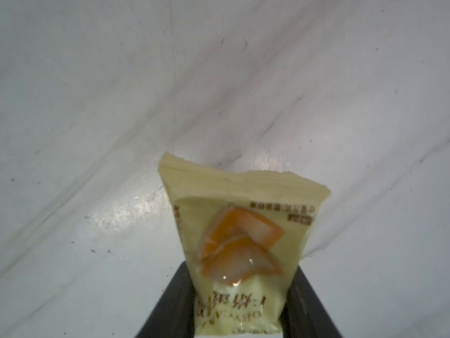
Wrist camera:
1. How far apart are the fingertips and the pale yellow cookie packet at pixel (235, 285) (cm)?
2.8 cm away.
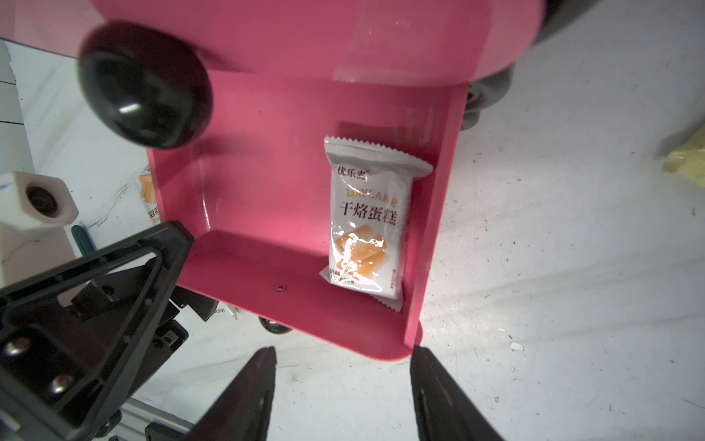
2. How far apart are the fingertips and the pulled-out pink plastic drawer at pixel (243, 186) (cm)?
13.5 cm away.
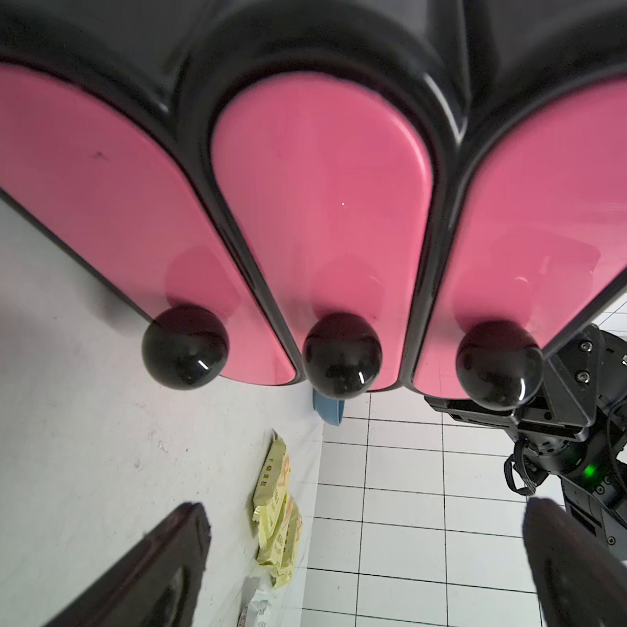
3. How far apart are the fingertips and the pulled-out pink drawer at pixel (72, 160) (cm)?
10.0 cm away.
